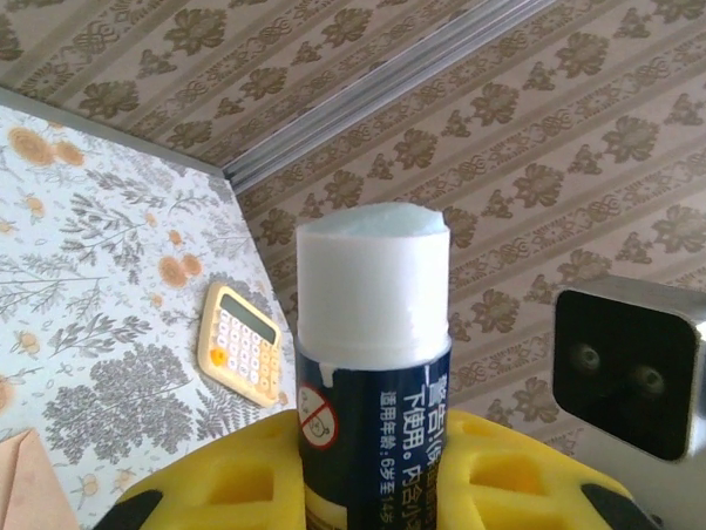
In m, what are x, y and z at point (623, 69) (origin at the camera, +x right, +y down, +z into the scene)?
(0.381, -0.275, 0.631)

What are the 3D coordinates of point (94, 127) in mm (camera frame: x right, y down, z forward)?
(-304, -162, 540)

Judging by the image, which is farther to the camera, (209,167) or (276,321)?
(209,167)

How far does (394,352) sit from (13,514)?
348 millimetres

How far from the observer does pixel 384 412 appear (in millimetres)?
63

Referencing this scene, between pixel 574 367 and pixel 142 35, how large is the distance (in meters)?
0.522

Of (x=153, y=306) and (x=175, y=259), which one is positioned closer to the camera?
(x=153, y=306)

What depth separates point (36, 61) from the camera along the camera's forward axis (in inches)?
17.92

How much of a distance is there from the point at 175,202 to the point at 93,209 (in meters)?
0.139

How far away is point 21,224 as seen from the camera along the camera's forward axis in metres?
0.389

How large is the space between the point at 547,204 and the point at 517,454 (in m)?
0.654

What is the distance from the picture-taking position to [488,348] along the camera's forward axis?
26.73 inches

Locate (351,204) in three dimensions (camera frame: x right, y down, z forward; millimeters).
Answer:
(-3, -100, 761)

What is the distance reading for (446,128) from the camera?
712 millimetres

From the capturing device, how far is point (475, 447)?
0.073 meters

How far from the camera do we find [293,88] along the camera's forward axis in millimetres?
678

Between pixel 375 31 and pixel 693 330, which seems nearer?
pixel 693 330

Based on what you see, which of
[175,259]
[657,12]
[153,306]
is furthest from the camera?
[657,12]

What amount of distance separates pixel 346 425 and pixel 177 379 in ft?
1.467

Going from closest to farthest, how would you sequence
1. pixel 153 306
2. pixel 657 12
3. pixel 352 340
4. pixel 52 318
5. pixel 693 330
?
1. pixel 352 340
2. pixel 693 330
3. pixel 52 318
4. pixel 153 306
5. pixel 657 12

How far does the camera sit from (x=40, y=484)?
310 millimetres

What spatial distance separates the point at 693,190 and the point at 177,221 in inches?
26.93

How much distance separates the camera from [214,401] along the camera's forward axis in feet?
1.627
